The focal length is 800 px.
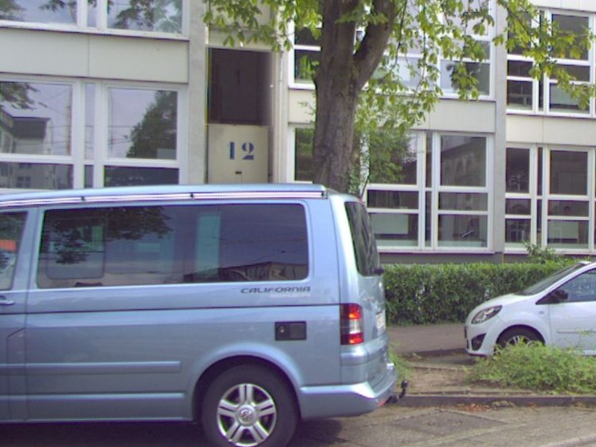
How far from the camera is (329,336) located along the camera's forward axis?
569cm

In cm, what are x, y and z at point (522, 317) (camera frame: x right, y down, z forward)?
(290, 118, 1000)

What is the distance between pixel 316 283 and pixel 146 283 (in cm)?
125

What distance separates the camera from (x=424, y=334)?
42.8ft

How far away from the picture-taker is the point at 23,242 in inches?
246

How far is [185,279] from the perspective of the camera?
19.2 ft

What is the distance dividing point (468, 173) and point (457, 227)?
177cm

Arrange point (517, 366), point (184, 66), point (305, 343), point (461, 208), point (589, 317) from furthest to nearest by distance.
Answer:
point (461, 208) → point (184, 66) → point (589, 317) → point (517, 366) → point (305, 343)

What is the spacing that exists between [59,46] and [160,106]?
472 cm

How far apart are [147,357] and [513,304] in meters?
5.74

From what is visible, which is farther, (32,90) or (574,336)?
(32,90)

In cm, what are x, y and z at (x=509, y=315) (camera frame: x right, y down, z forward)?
(274, 115, 1007)

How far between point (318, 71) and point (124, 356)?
163 inches

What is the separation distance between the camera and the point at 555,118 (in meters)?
21.4

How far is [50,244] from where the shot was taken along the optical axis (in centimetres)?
618

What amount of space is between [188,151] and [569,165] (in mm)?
15976

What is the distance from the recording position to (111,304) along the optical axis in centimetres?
600

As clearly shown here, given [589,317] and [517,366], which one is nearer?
[517,366]

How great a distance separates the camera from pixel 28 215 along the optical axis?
6.32m

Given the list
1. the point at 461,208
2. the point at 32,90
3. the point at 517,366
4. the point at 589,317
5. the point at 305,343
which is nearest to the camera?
the point at 305,343

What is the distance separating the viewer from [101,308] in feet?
19.6

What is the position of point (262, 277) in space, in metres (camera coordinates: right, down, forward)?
(-0.24, 0.37, 5.77)

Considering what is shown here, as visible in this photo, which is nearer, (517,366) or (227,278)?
(227,278)
